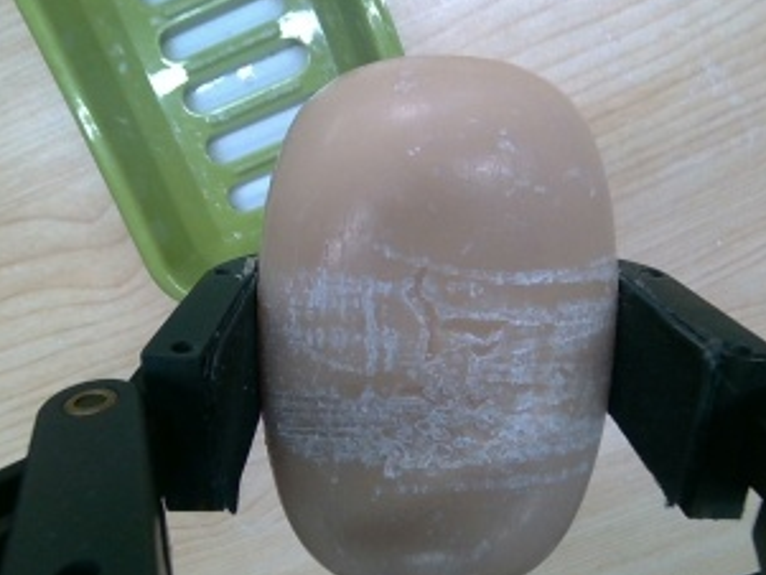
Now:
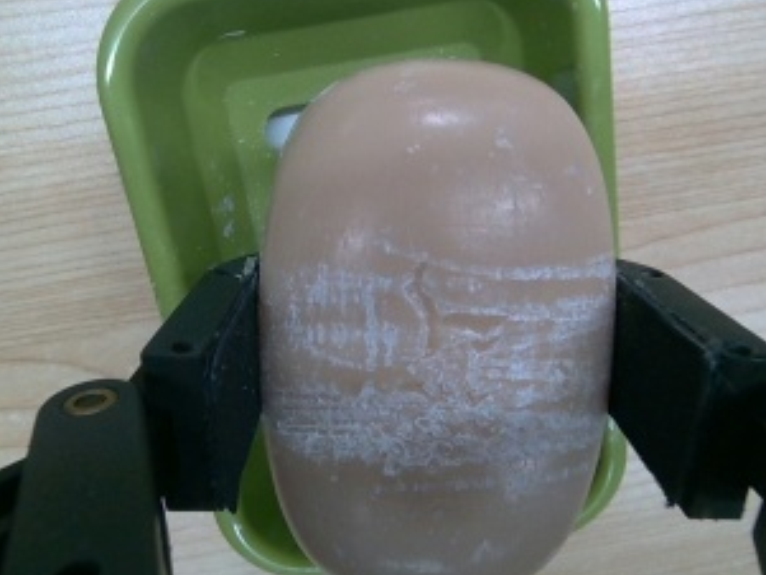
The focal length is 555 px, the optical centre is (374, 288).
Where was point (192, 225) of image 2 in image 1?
[88, 56]
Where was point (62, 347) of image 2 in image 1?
[39, 204]
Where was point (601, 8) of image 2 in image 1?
out of view
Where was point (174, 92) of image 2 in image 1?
out of view
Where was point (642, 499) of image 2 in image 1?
hidden
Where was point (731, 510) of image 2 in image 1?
on the gripper
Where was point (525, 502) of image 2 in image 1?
moved
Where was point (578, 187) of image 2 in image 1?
moved
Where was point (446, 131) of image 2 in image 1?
moved
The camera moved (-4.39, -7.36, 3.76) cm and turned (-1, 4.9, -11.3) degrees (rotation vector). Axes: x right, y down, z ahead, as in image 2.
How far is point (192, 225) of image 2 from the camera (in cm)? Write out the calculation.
Same point in image 1: (88, 56)
Lens distortion: small
With the camera's turn undone = (88, 56) rotated by (1, -4.9, 11.3) degrees = (79, -26)
Parallax in y = -26 - 225 = -251 px
Pixels from centre = -26 - 288 = -314 px
Depth = (focal length · move down - pixels from centre · move ahead) / parallax = (555 · (-7.36) - (-314) · 3.76) / (-251) = (-4084.8 - (-1180.64)) / (-251) = -2904.16 / (-251) = 11.6 cm
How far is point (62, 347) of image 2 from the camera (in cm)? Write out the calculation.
Same point in image 1: (39, 204)
Lens distortion: small
With the camera's turn undone = (39, 204) rotated by (1, -4.9, 11.3) degrees = (-5, 116)
Parallax in y = 116 - 347 = -231 px
Pixels from centre = 116 - 288 = -172 px
Depth = (focal length · move down - pixels from centre · move ahead) / parallax = (555 · (-7.36) - (-172) · 3.76) / (-231) = (-4084.8 - (-646.72)) / (-231) = -3438.08 / (-231) = 14.9 cm
